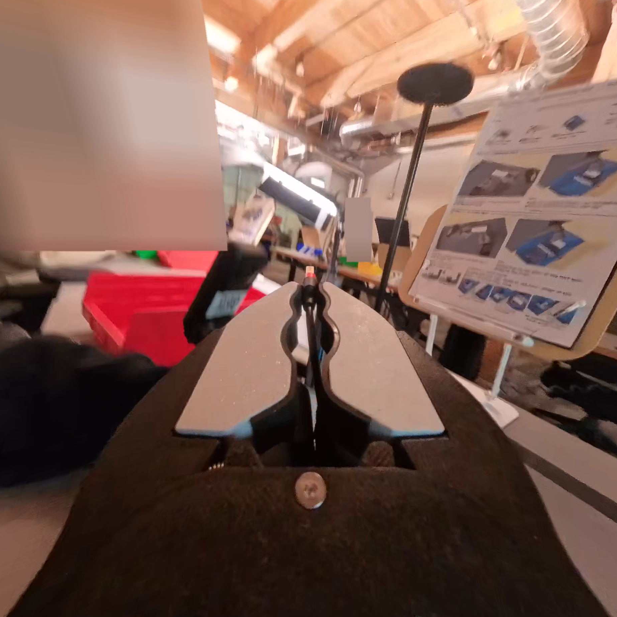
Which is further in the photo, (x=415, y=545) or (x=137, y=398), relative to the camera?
(x=137, y=398)

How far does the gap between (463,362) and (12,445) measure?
7.598 ft

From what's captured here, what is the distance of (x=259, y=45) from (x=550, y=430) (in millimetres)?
4827

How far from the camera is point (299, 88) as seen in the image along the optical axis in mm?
4682

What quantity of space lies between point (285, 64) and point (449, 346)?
15.740ft

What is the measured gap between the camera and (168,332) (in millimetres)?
404

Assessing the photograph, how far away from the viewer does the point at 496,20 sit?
2423 mm

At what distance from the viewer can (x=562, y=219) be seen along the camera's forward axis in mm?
424

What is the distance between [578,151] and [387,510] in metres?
0.643

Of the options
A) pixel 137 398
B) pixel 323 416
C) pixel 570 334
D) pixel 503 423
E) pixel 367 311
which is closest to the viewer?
pixel 323 416

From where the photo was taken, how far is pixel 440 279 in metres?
0.551

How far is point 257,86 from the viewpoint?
4.378m

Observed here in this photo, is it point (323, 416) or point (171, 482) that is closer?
point (171, 482)

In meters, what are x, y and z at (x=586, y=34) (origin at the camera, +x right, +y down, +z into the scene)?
(2.094, -2.060, 1.980)

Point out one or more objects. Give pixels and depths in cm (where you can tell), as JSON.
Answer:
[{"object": "white stand", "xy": [502, 373], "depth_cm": 49.7}, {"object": "red plastic bin", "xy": [141, 306]}]

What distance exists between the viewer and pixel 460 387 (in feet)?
0.248

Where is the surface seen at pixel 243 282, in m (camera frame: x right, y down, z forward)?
(-0.063, -0.025, 0.261)

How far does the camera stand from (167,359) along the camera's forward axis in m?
0.426
